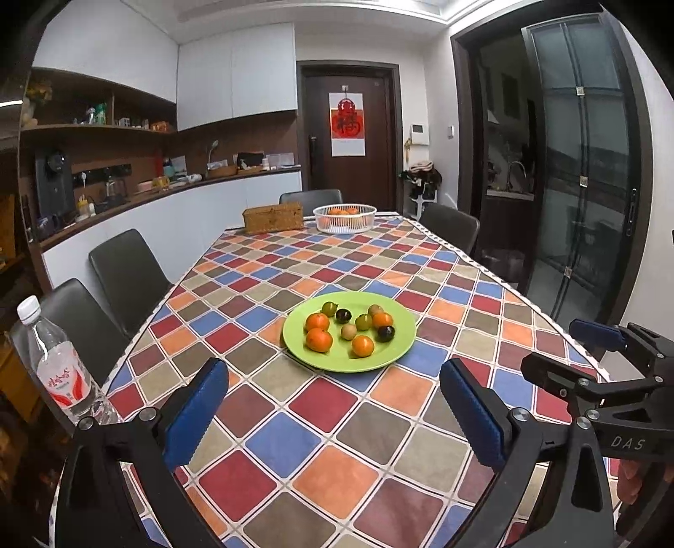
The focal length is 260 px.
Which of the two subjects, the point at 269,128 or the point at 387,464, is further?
the point at 269,128

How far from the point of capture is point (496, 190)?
6.479 ft

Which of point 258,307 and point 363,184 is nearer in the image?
point 258,307

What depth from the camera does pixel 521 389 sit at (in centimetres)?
28.4

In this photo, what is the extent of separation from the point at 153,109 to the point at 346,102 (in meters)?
1.790

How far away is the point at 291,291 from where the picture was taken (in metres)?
0.585

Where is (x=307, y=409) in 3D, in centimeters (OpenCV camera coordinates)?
(-3.4, 15.6, 30.3)

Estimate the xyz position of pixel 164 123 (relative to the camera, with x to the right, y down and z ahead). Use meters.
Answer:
(-1.415, -1.357, 1.495)

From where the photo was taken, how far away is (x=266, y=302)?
54.4 centimetres

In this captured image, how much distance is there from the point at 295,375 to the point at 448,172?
2.213 metres

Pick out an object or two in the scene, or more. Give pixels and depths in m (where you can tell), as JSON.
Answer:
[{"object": "white basket", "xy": [344, 219], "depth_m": 0.950}, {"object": "clear water bottle", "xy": [59, 367]}, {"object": "woven brown box", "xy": [273, 217], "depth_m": 1.042}, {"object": "green plate", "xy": [379, 358], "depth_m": 0.356}, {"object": "smaller orange fruit", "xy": [382, 319], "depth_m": 0.423}]

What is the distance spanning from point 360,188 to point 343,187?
18.3 centimetres

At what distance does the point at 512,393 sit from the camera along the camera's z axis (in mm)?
283

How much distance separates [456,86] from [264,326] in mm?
2254

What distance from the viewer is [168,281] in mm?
1108

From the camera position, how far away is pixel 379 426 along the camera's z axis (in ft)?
0.895

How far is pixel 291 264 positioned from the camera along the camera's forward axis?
0.735 m

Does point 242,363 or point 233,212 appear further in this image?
point 233,212
